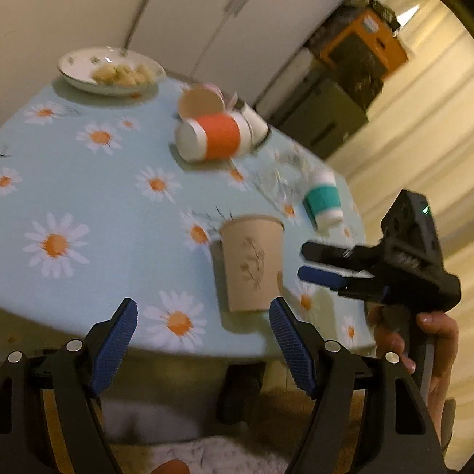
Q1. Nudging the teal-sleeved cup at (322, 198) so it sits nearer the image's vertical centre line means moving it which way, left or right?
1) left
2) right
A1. 1)

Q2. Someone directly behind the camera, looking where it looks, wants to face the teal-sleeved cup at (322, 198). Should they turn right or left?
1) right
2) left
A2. 1)

